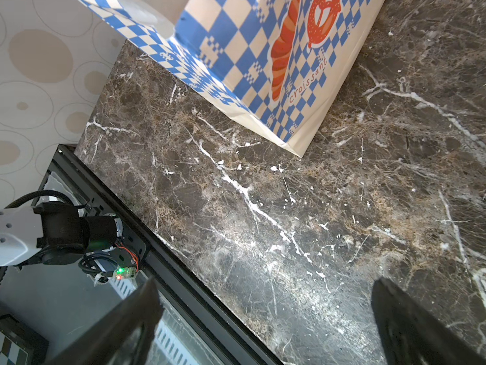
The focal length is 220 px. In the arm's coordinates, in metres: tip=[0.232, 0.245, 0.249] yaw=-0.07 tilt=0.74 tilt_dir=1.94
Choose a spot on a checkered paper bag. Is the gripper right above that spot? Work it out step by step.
Checkered paper bag: at (264, 45)
Going straight down, the gripper lands at: (328, 236)
Gap right in the picture ≈ -0.006 m
Gap up in the picture ≈ 0.121 m
Picture right, in the arm's axes = (cos(yaw), sin(yaw)) = (cos(-0.07), sin(-0.07)) = (0.998, -0.070)
Picture up, in the arm's axes = (-sin(yaw), cos(yaw)) = (0.070, 0.998)
Move = gap right × picture right + gap up × picture up = -0.006 × (0.998, -0.070) + 0.121 × (0.070, 0.998) = (0.002, 0.121) m
Goal = tip + move = (0.232, 0.245) + (0.002, 0.121) = (0.234, 0.366) m
Length of the move = √(0.002² + 0.121²) = 0.121 m
Lined up (within 0.02 m)? 0.121 ≥ 0.02, so no
